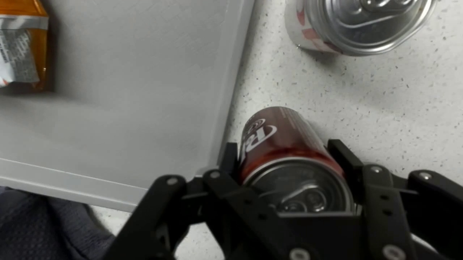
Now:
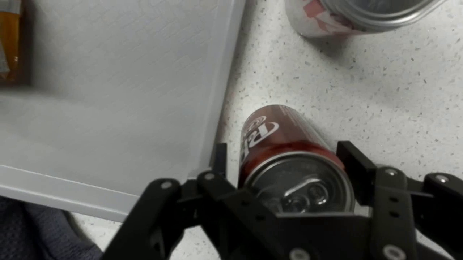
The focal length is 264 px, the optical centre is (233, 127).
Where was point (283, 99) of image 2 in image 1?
[282, 102]
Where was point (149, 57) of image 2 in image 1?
[163, 66]
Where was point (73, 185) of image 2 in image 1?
[93, 181]
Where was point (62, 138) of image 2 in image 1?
[83, 139]
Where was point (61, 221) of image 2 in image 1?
[82, 213]
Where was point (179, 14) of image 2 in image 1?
[190, 27]
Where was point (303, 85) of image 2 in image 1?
[300, 90]
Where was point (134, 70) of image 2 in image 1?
[149, 78]
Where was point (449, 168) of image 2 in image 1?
[428, 161]
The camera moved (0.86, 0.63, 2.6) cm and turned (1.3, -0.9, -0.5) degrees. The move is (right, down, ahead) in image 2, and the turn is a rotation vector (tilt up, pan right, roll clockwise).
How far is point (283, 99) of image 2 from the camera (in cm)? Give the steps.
Same point in image 1: (282, 102)
Lens distortion: small
Corrected for the turn = (282, 102) rotated by (-1.3, 0.9, 0.5) degrees = (286, 108)
Shift in y = 108 - 99 = 9 px, too small to triangulate
Depth by eye ≈ 21.6 cm
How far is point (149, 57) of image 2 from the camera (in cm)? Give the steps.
Same point in image 1: (163, 66)
Lens distortion: small
Corrected for the turn = (163, 66) rotated by (-1.3, 0.9, 0.5) degrees = (168, 72)
Shift in x = 168 - 149 = 19 px
Pixels from centre = 168 - 233 = -65 px
Depth = (focal length × move right - pixels from centre × move ahead) / shift = (264 × 0.86 - (-65) × 2.6) / 19 = (227.04 - (-169)) / 19 = 396.04 / 19 = 20.8 cm
